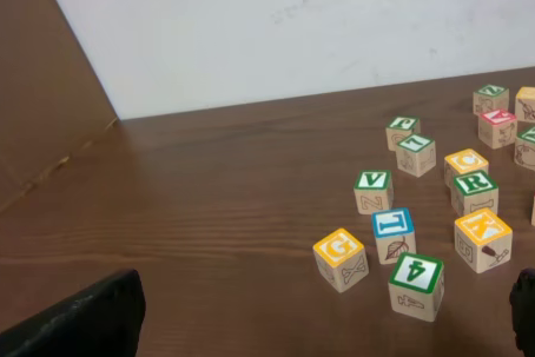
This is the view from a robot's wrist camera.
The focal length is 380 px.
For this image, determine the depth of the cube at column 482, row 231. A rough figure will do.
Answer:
The cube at column 482, row 231 sits about 28 cm away.
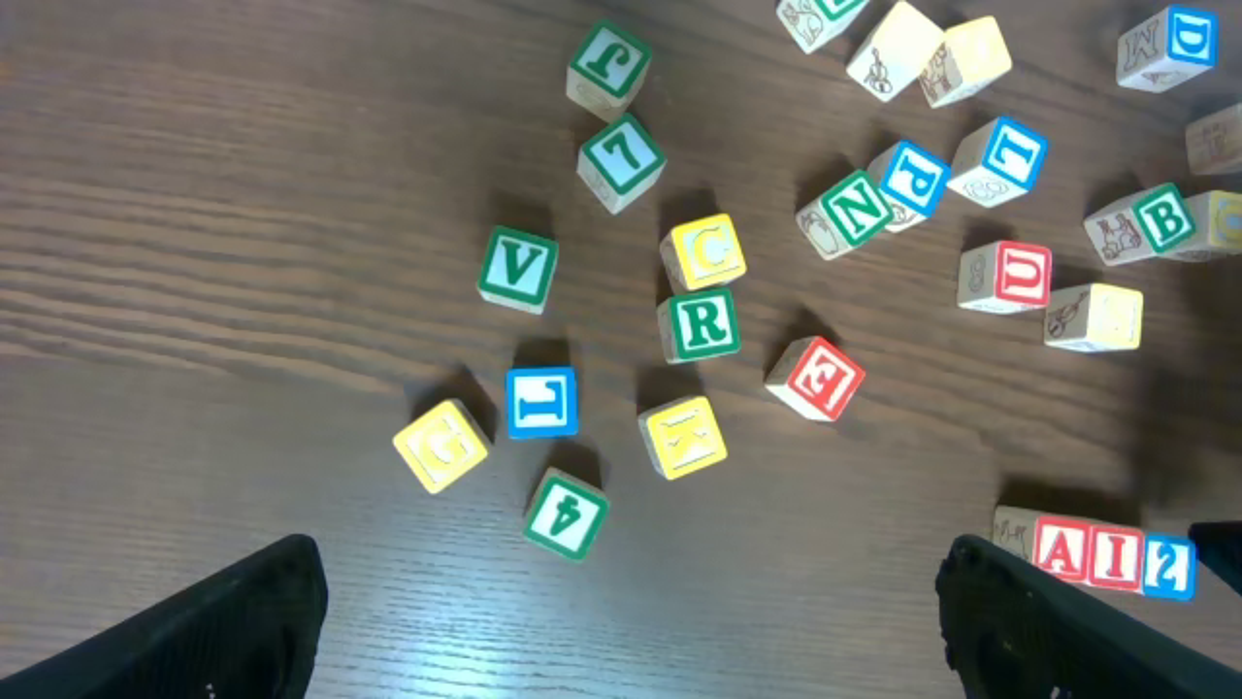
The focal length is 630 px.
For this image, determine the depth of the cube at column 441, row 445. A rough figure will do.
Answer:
The cube at column 441, row 445 sits about 27 cm away.
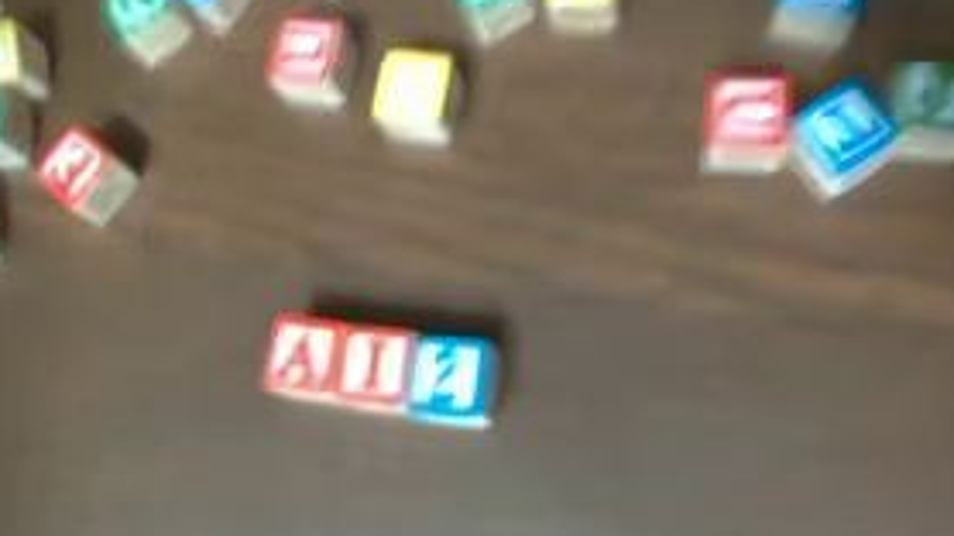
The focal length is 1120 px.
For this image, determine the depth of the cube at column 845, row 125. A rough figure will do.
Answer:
The cube at column 845, row 125 sits about 43 cm away.
